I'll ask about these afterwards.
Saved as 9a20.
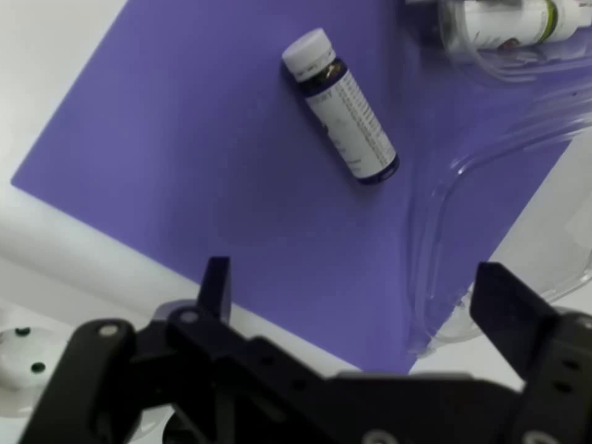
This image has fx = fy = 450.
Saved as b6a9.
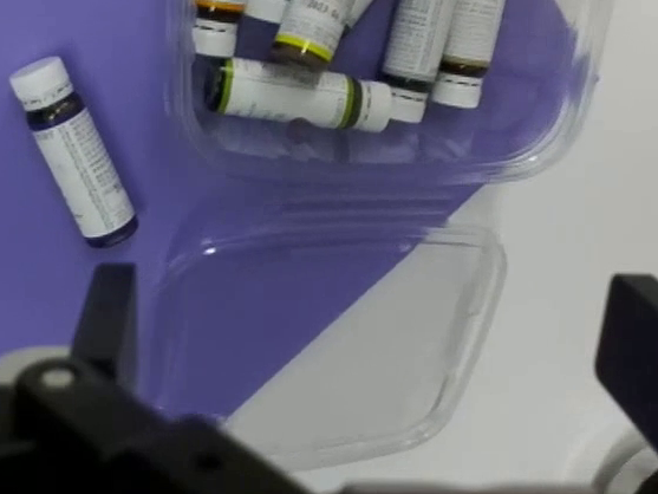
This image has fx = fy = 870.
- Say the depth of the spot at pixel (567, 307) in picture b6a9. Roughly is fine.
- 50 centimeters.
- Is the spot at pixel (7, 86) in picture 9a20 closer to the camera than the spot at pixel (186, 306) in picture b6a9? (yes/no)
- Yes.
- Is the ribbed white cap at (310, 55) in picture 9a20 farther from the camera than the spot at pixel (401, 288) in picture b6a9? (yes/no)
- No.
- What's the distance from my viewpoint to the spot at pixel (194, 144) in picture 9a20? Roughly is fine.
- 21 centimeters.
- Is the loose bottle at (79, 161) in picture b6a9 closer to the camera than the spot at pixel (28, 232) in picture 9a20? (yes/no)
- No.
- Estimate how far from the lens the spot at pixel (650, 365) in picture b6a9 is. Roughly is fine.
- 15 centimeters.
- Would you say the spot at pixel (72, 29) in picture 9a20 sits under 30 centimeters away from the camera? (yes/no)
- Yes.
